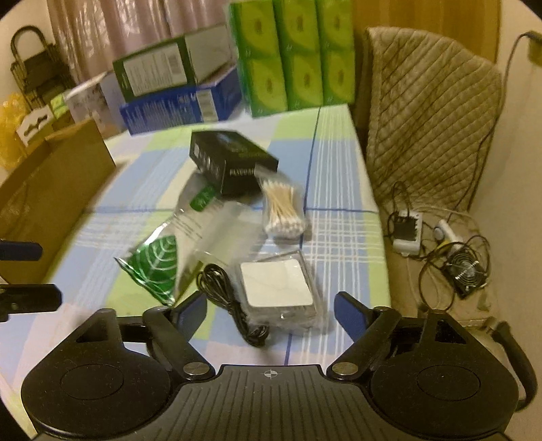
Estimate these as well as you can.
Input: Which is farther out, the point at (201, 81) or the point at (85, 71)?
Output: the point at (85, 71)
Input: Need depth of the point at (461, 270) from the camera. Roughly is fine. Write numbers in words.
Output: twenty inches
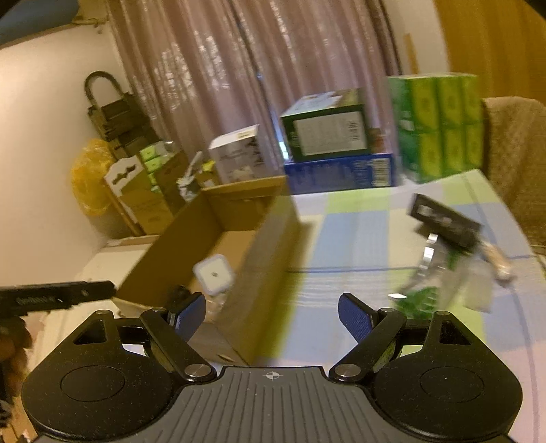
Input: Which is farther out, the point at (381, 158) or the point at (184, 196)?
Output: the point at (184, 196)
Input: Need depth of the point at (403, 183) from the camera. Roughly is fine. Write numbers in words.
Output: twenty-three inches
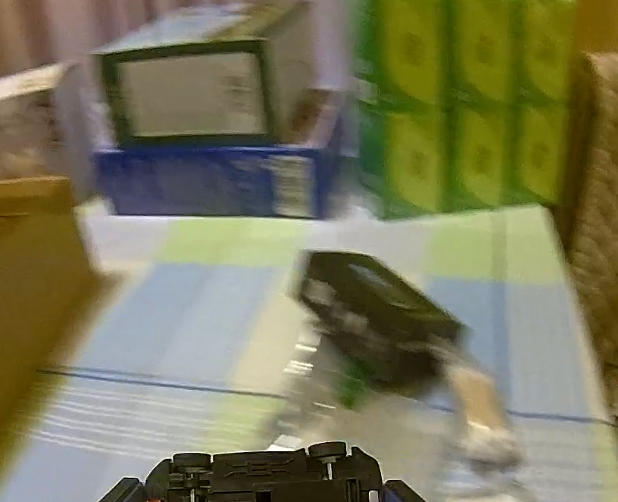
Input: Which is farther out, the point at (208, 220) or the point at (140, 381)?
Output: the point at (208, 220)
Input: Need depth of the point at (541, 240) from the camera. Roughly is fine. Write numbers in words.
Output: twenty-four inches
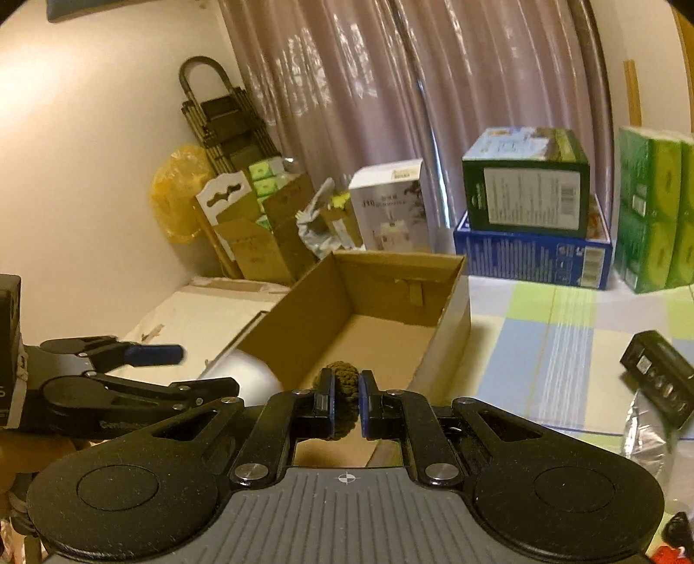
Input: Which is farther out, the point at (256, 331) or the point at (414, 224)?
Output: the point at (414, 224)
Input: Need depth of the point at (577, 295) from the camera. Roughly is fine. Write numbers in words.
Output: seventeen inches
